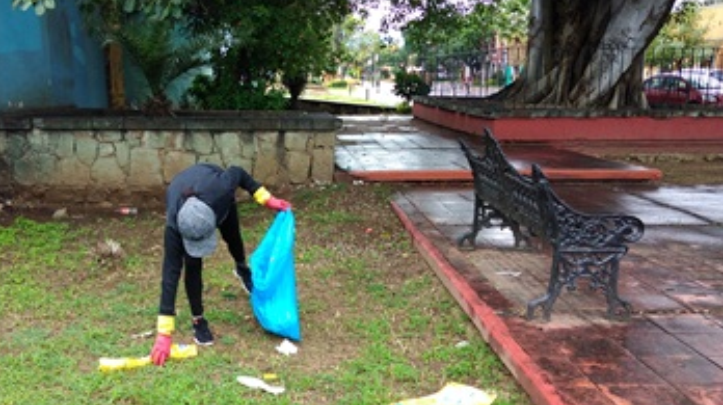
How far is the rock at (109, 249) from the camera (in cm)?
559.5
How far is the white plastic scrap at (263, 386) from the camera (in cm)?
336.3
